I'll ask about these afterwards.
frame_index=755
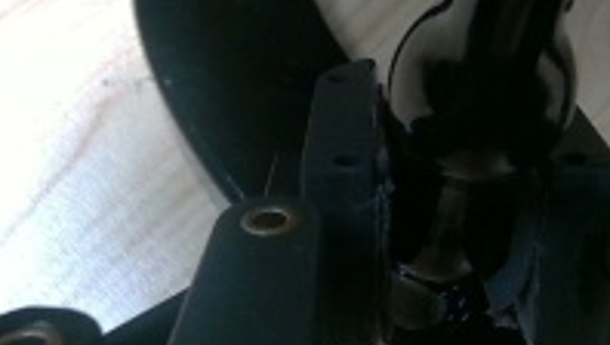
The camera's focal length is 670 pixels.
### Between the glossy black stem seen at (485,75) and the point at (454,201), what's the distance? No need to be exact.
~20mm.

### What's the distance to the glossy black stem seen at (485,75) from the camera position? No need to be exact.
~79mm.

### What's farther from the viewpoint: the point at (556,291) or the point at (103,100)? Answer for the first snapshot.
The point at (103,100).

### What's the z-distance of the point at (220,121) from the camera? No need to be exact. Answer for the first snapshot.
~131mm.

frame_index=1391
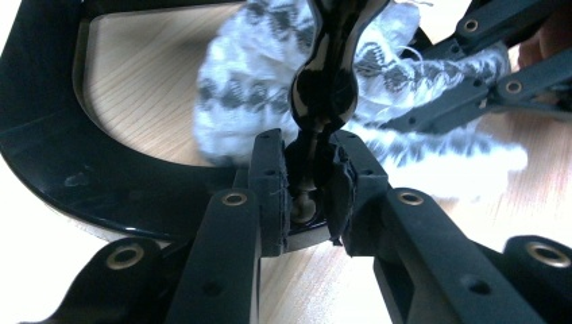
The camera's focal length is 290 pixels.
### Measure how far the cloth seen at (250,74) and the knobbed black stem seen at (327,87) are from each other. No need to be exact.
~39mm.

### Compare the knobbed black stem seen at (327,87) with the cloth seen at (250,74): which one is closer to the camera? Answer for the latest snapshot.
The knobbed black stem.

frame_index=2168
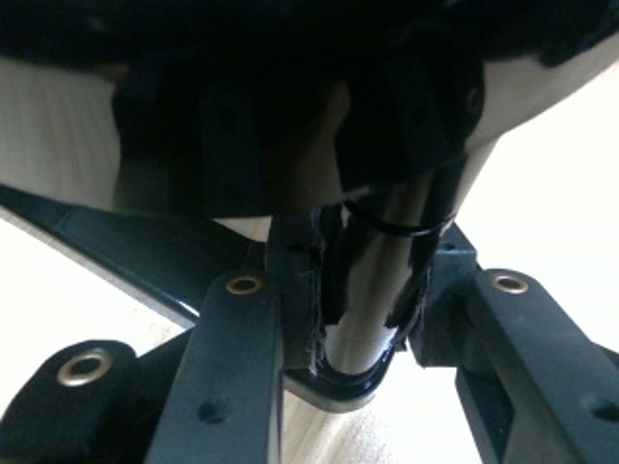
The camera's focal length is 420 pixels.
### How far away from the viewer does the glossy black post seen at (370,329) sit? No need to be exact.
~85mm.

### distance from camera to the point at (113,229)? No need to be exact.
~137mm.

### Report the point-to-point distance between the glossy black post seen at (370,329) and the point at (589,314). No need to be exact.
~86mm.

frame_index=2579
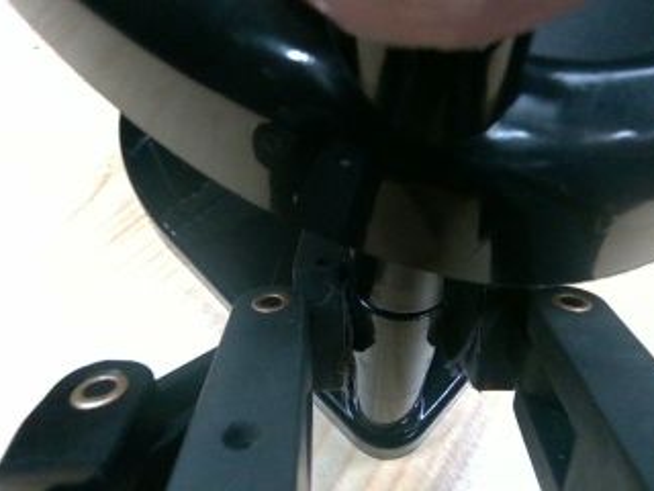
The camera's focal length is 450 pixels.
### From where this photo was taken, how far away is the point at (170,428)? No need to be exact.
~63mm.

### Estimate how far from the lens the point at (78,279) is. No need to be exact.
~163mm.

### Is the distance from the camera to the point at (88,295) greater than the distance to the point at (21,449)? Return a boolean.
True

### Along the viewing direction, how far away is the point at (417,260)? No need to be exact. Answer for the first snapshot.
~99mm.

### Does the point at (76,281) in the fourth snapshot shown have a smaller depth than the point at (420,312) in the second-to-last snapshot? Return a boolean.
False

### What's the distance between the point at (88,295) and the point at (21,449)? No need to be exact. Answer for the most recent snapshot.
~116mm.

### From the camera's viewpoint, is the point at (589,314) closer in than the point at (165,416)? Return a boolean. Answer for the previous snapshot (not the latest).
False

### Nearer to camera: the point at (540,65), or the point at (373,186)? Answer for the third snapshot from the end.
The point at (373,186).

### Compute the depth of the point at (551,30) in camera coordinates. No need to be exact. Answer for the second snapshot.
~129mm.

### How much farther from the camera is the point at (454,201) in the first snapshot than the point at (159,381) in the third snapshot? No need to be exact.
26mm.

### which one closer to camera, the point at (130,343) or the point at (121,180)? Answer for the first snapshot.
The point at (130,343).

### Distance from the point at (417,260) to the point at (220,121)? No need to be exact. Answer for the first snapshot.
~52mm.

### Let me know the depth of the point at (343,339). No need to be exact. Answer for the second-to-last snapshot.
~89mm.

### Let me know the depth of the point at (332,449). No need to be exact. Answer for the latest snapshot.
~118mm.

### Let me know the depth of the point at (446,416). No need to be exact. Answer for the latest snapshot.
~124mm.

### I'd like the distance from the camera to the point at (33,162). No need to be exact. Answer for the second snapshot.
~117mm.

